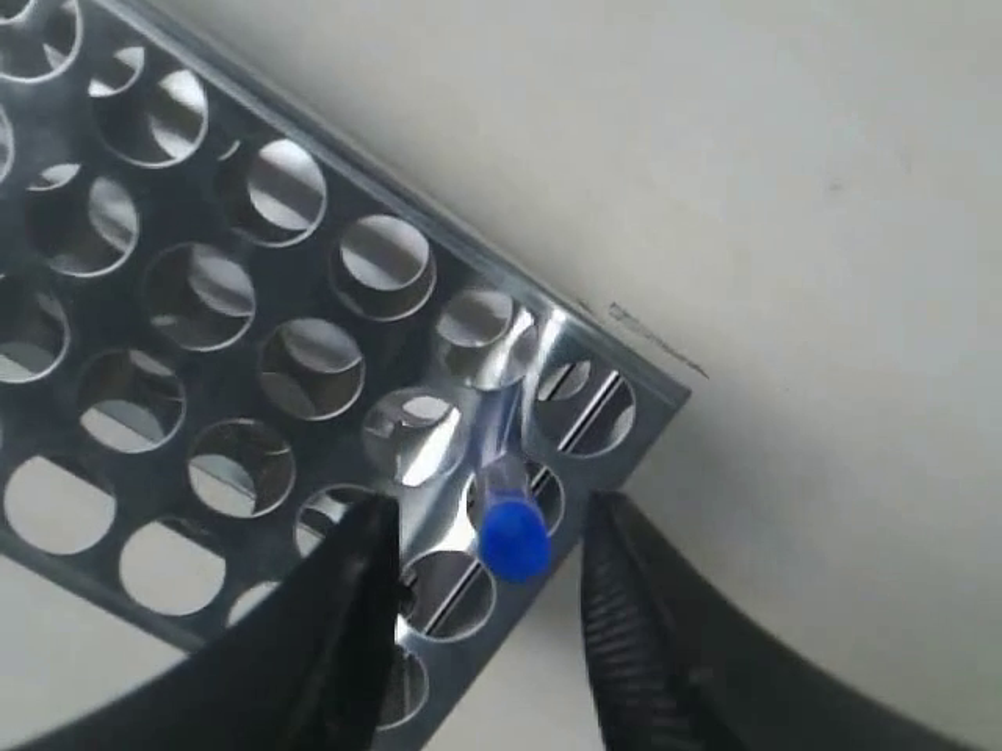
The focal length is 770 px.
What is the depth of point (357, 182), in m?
0.15
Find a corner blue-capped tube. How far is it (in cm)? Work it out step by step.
Position in the image: (517, 554)
Endpoints: (482, 520), (543, 516)
Span in pixels = sqrt((543 - 482)**2 + (520 - 516)**2) = 61 px
Physical span ~ 1.1 cm
Distance from the camera = focal length * physical span / span in pixels = 770 * 1.1 / 61 = 13.9 cm
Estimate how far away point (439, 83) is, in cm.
23.4
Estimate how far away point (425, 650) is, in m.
0.17
